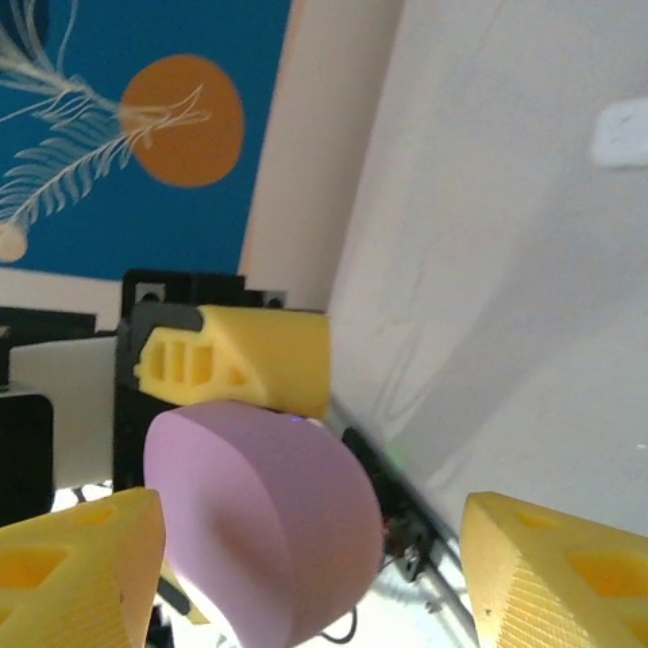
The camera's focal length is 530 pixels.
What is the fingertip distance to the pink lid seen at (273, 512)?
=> 1.0 centimetres
